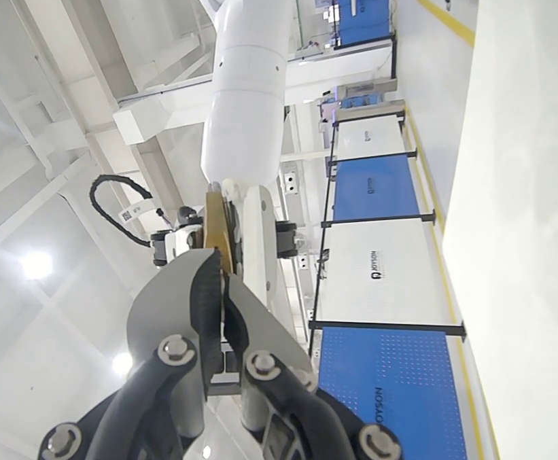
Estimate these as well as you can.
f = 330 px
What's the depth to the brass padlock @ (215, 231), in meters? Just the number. 0.130
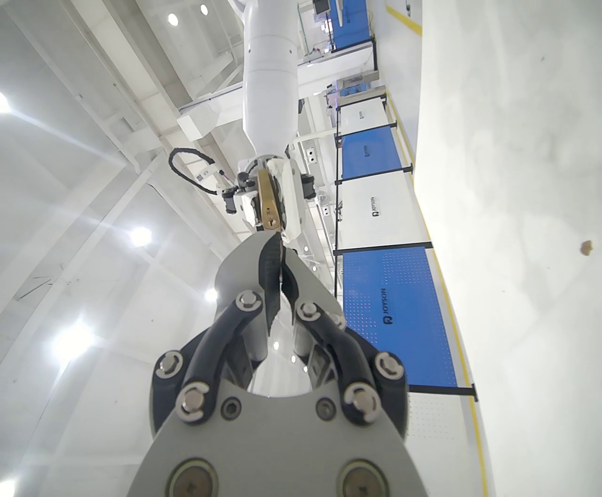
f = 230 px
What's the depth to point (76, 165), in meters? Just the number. 2.758
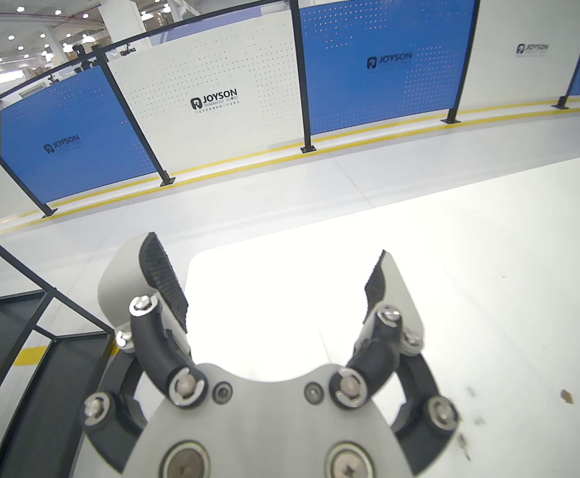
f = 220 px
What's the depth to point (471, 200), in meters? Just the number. 0.389
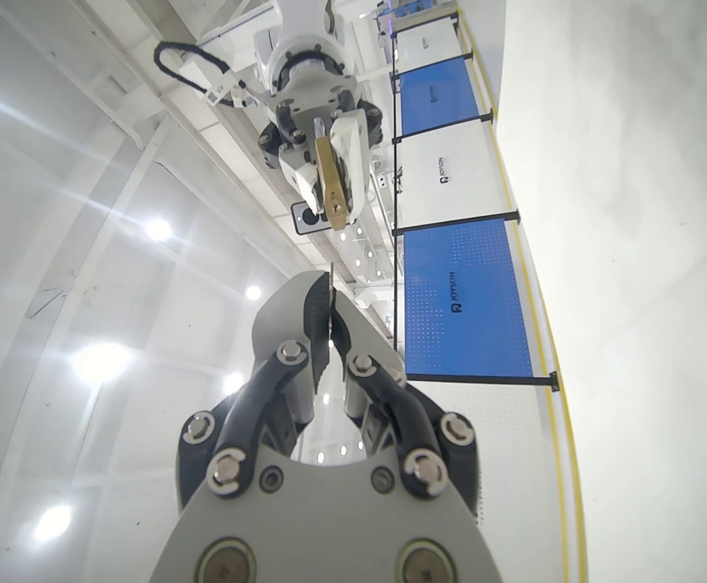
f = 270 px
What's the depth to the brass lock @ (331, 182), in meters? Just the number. 0.141
